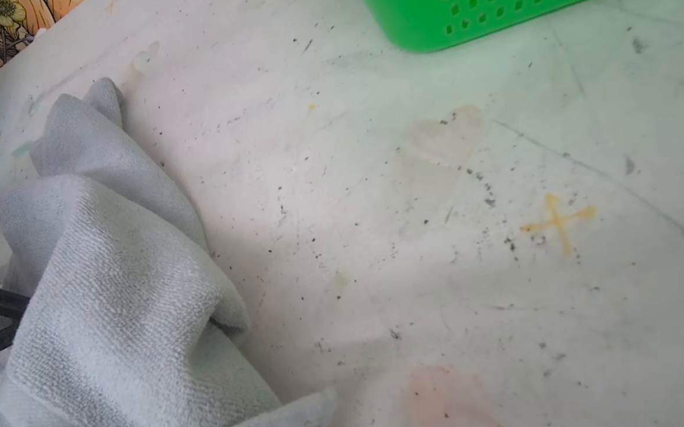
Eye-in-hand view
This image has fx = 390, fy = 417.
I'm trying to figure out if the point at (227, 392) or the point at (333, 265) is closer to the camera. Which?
point at (227, 392)
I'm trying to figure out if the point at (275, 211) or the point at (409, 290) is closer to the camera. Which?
point at (409, 290)
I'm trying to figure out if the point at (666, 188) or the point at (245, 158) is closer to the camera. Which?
point at (666, 188)
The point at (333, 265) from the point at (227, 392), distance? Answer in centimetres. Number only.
9.0
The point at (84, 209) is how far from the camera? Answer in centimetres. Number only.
18.3
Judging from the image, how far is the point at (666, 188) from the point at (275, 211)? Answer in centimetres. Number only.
17.2
